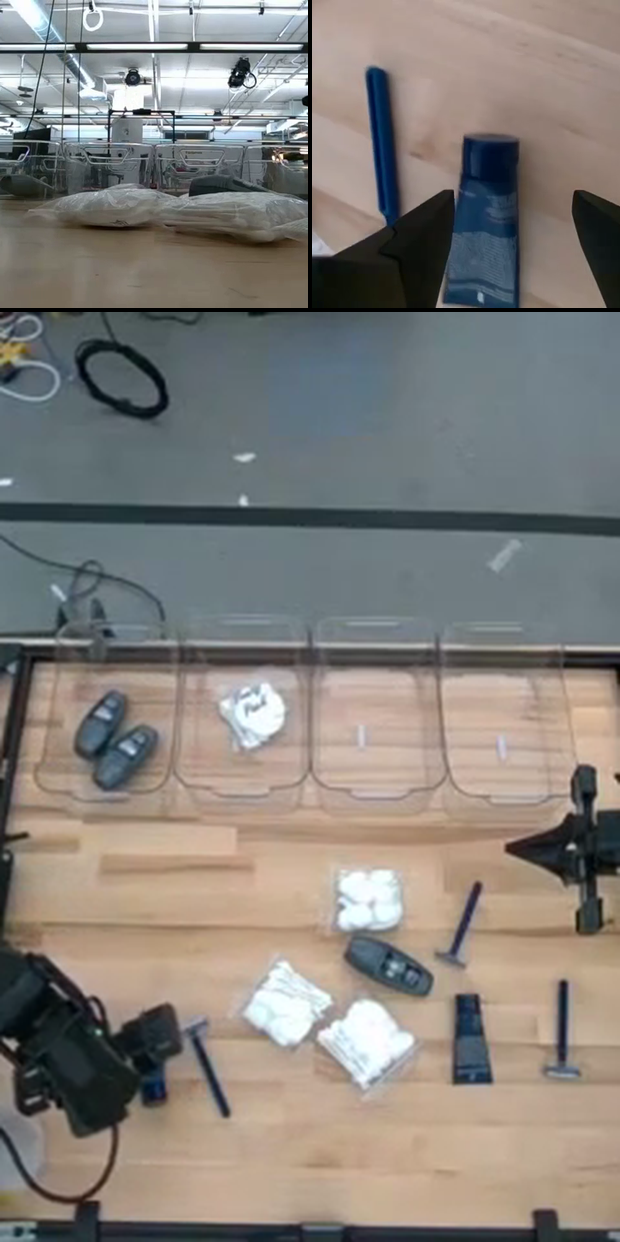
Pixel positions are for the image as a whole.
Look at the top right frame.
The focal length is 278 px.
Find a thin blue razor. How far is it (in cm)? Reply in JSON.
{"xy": [381, 136], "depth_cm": 16.0}
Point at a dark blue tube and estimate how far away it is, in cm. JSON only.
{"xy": [488, 213], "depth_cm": 13.6}
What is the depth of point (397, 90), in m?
0.17
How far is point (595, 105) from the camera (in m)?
0.14
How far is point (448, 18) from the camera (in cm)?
15.8
